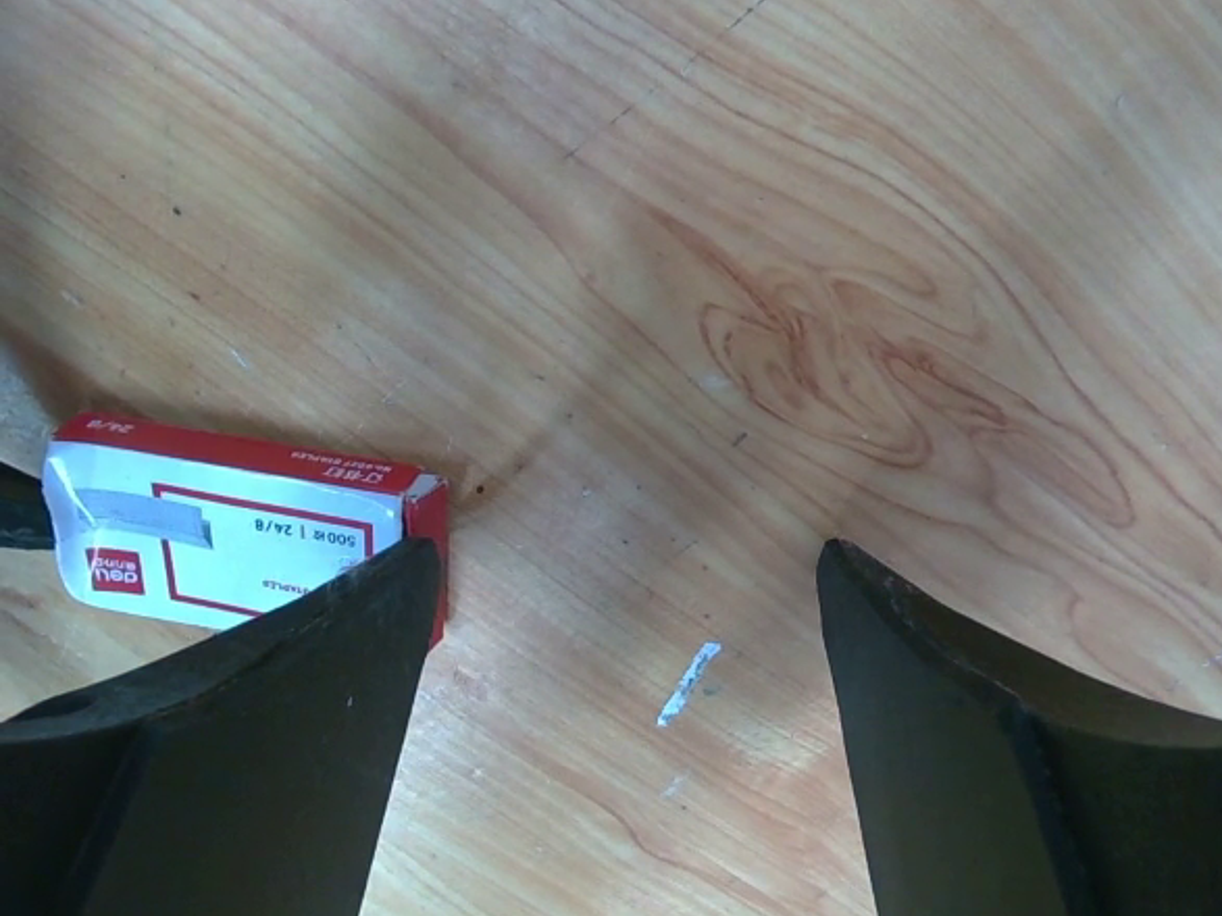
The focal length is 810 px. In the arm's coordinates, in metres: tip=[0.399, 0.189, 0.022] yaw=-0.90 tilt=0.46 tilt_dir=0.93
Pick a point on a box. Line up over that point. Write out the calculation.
Box: pixel (182, 525)
Where the gripper would land: (630, 540)
Error right in the picture ≈ -0.085 m
Error up in the picture ≈ 0.005 m
Picture right, in the arm's axes = (cos(yaw), sin(yaw)) = (cos(-0.90), sin(-0.90)) = (0.622, -0.783)
Picture up, in the arm's axes = (-sin(yaw), cos(yaw)) = (0.783, 0.622)
Move = error right × picture right + error up × picture up = -0.085 × (0.622, -0.783) + 0.005 × (0.783, 0.622) = (-0.049, 0.070) m
New position = tip + move = (0.399, 0.189) + (-0.049, 0.070) = (0.350, 0.259) m
Distance to move = √((-0.049)² + 0.070²) = 0.085 m
Lined up already (within 0.02 m)? 0.085 ≥ 0.02, so no
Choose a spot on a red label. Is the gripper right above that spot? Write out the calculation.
Red label: pixel (113, 571)
Where the gripper would land: (630, 540)
Error right in the picture ≈ -0.102 m
Error up in the picture ≈ -0.007 m
Picture right, in the arm's axes = (cos(yaw), sin(yaw)) = (cos(-0.90), sin(-0.90)) = (0.622, -0.783)
Picture up, in the arm's axes = (-sin(yaw), cos(yaw)) = (0.783, 0.622)
Move = error right × picture right + error up × picture up = -0.102 × (0.622, -0.783) + (-0.007) × (0.783, 0.622) = (-0.069, 0.076) m
New position = tip + move = (0.399, 0.189) + (-0.069, 0.076) = (0.330, 0.265) m
Distance to move = √((-0.069)² + 0.076²) = 0.103 m
Lined up (within 0.02 m)? 0.103 ≥ 0.02, so no
